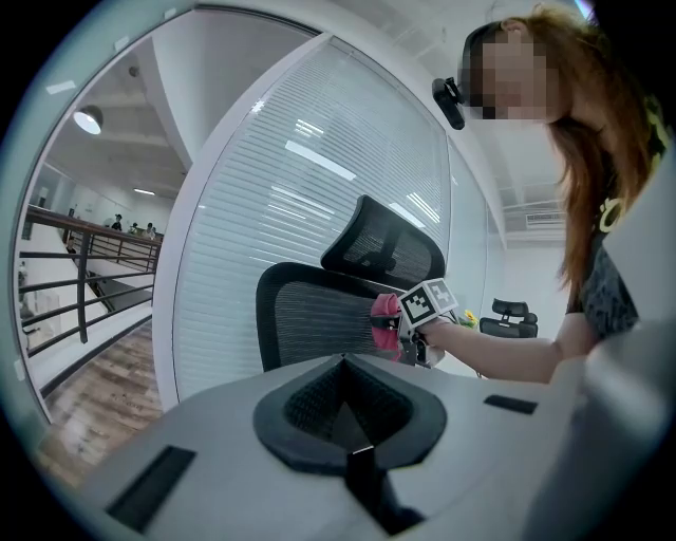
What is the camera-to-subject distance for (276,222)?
37.4 centimetres

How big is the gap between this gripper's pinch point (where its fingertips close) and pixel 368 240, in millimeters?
221

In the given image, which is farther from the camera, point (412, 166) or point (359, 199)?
point (412, 166)

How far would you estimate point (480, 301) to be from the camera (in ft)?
4.252

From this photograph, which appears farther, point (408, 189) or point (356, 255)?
point (408, 189)

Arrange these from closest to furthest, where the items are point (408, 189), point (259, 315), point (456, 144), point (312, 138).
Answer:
point (259, 315)
point (312, 138)
point (408, 189)
point (456, 144)

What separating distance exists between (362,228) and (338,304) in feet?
0.616

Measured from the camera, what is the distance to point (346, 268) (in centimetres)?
30.3

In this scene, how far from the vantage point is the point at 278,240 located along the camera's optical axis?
1.242 ft

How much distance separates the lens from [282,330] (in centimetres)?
29.1

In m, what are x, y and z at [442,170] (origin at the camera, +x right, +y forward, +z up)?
(0.674, 0.836, 0.671)

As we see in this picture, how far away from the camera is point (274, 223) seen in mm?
371

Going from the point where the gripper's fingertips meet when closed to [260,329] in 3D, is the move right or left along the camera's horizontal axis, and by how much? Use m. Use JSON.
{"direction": "left", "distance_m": 0.146}

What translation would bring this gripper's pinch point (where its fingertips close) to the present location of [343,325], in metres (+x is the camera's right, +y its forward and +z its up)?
(0.002, 0.266, -0.077)

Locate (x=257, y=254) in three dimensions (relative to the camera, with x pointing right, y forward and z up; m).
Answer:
(-0.195, 0.352, 0.043)

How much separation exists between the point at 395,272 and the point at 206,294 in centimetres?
44.4

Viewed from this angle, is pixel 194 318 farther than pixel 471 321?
No

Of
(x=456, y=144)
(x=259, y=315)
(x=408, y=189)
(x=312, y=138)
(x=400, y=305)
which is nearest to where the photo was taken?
(x=259, y=315)

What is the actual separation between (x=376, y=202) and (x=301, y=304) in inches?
10.31

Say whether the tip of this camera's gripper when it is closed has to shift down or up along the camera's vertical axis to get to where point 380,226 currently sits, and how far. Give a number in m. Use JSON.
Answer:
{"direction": "up", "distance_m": 0.146}

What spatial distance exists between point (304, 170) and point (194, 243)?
34.1cm

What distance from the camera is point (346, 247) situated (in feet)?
0.888

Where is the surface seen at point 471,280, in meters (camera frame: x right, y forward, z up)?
(1.081, 1.086, -0.067)

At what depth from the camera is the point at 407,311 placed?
0.933 ft

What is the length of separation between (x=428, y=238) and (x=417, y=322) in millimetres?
252

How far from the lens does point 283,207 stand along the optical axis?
1.254ft

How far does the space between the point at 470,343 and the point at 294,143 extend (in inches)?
25.13
